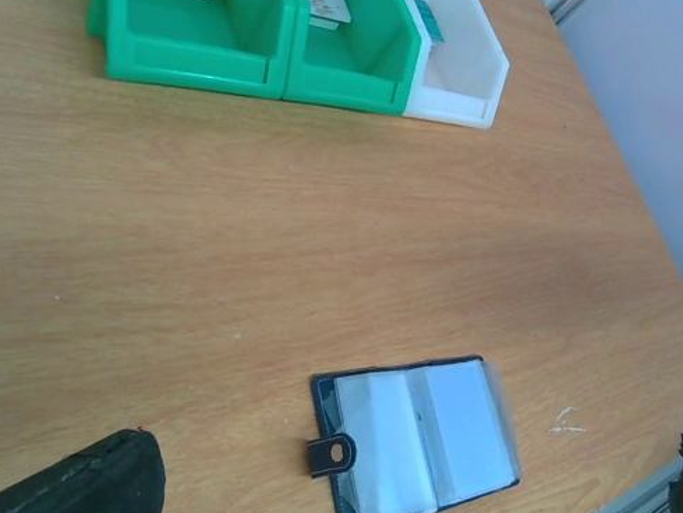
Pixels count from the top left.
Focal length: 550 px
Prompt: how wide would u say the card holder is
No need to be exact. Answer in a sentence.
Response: It's about 4 inches across.

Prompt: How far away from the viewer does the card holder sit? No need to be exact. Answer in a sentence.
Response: The depth is 15 inches.

